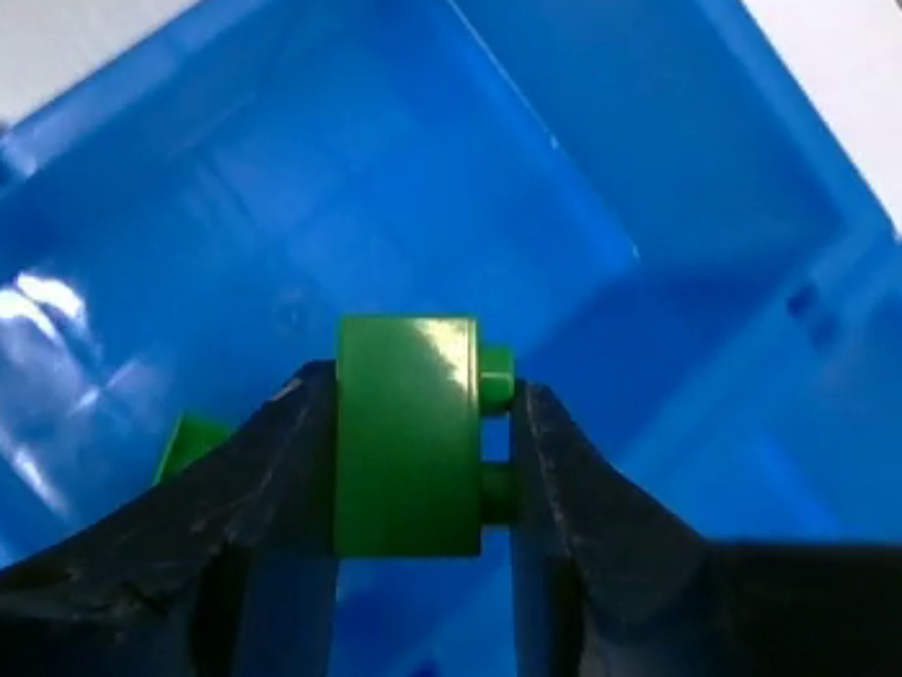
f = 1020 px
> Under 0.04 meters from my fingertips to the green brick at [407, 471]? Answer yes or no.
yes
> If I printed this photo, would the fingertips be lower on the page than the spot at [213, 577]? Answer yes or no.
no
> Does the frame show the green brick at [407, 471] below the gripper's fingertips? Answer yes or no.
yes
